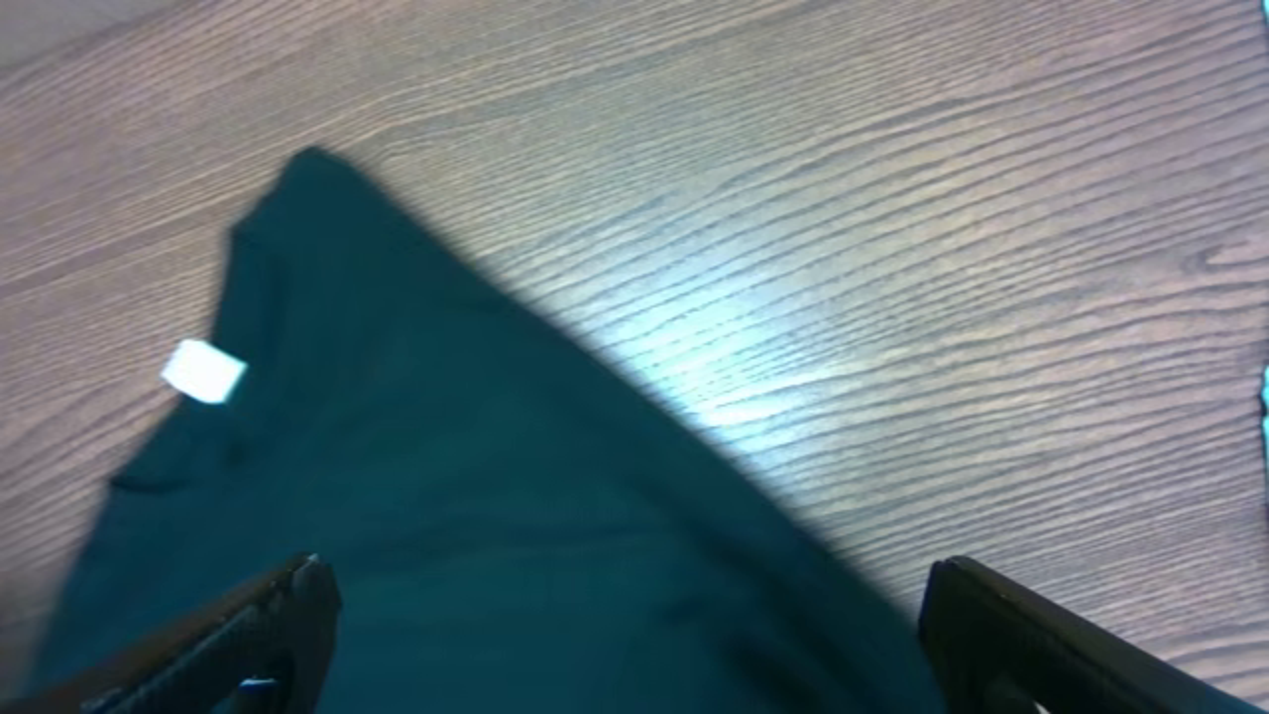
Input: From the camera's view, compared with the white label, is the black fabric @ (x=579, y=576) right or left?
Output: right
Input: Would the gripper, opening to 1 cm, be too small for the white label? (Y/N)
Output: Y
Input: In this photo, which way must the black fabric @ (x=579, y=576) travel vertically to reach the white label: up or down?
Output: up
